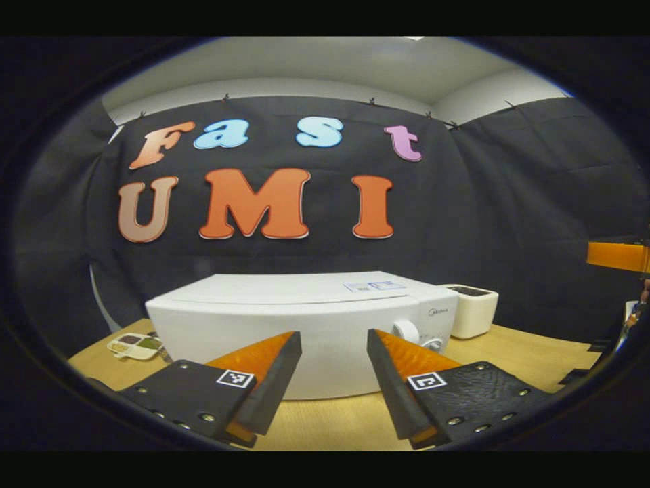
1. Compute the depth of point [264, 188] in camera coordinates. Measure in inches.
28.7 inches
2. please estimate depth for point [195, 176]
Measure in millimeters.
678 millimeters
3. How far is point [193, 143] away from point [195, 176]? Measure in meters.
0.214 meters
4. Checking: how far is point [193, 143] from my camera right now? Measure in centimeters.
70.8 centimeters
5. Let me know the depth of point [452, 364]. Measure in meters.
0.075 meters
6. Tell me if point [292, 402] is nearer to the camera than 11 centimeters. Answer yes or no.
No
